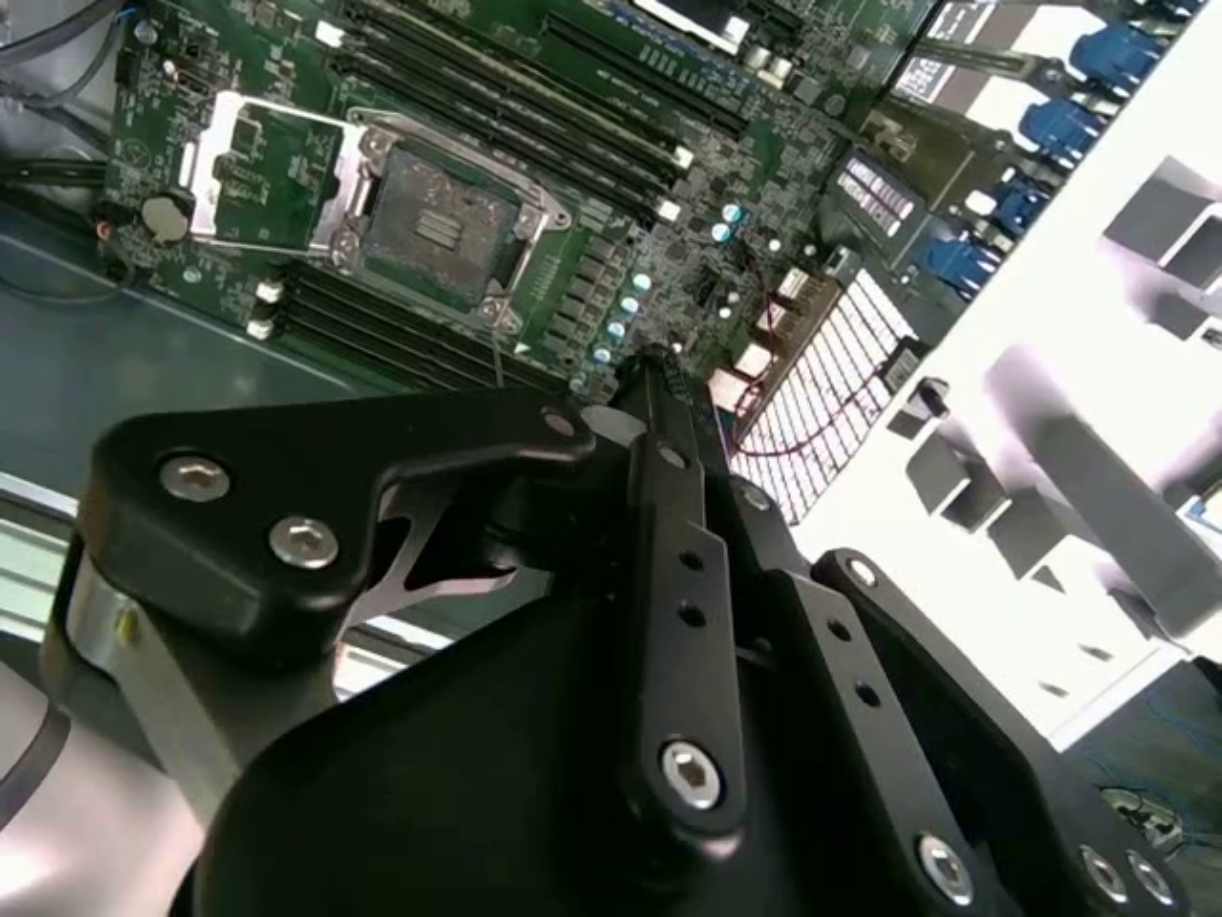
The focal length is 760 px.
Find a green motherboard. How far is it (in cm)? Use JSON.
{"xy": [426, 191], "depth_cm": 33.1}
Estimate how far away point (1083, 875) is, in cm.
7.6
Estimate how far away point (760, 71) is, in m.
0.244
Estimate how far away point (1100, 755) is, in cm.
179.4
